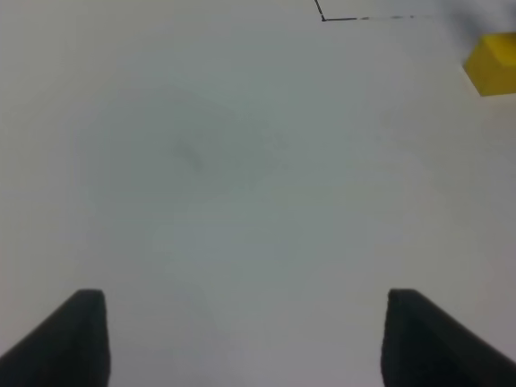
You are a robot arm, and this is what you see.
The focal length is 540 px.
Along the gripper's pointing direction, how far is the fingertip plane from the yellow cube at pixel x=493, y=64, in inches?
14.3in

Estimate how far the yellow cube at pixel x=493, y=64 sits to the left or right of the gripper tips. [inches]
right by 8.6in

